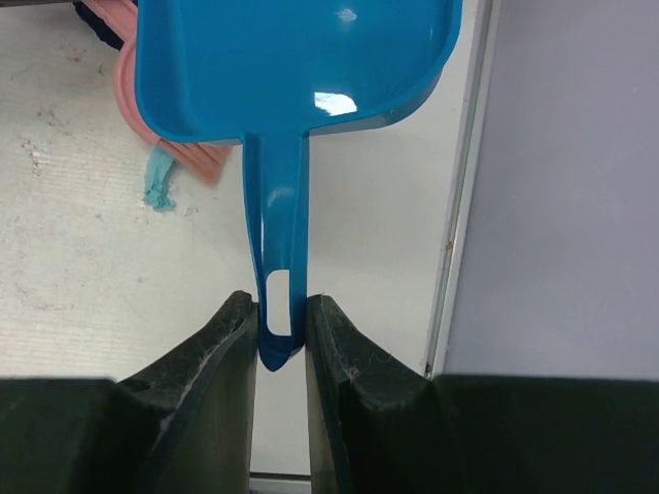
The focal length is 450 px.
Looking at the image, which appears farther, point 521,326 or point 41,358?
point 521,326

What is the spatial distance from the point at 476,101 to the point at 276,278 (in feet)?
1.31

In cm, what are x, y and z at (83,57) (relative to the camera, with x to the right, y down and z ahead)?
(-19.7, -15.2, 33.9)

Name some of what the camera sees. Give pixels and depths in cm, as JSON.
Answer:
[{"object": "brush", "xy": [200, 160], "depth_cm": 36.1}, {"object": "blue dustpan", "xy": [300, 62], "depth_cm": 14.5}]

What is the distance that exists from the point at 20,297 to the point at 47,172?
0.328ft

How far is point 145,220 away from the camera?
35.5 cm

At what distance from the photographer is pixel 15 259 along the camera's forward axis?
323 millimetres

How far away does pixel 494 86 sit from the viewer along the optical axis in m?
0.47

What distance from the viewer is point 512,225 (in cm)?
42.5

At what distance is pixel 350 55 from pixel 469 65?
1.176 ft

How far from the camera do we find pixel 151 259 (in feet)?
1.17

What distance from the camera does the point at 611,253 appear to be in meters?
0.33

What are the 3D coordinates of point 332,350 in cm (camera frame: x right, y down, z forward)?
(0.0, 2.1, 9.0)

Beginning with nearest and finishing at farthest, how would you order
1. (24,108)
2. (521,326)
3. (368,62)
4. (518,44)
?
(368,62) < (24,108) < (521,326) < (518,44)

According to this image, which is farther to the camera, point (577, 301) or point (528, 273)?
point (528, 273)

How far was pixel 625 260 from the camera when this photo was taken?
1.046 feet

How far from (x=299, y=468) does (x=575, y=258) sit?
0.948 ft

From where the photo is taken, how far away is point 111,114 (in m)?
0.35
